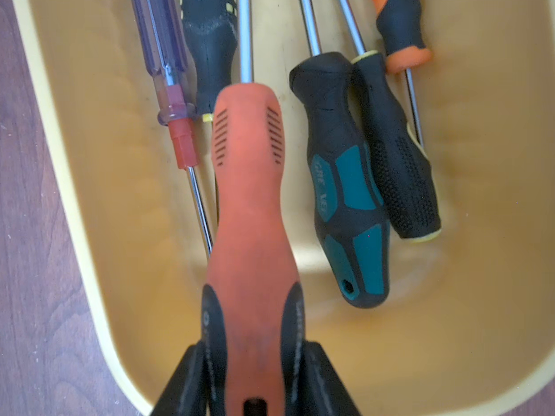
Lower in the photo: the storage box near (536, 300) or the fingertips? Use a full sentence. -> In the photo, the fingertips appear lower than the storage box near (536, 300).
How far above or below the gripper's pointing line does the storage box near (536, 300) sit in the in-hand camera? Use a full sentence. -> Viewed through the wrist-mounted camera, the storage box near (536, 300) is displaced vertically from the gripper's boresight by 1.0 centimeters up.
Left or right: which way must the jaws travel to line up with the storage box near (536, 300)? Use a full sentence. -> Aligning the TCP with the storage box near (536, 300) requires a shift to the right.
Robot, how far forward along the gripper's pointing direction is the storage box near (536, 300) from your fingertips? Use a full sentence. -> Projected onto the approach axis, the distance from the fingertips to the storage box near (536, 300) comes to 1.6 centimeters.
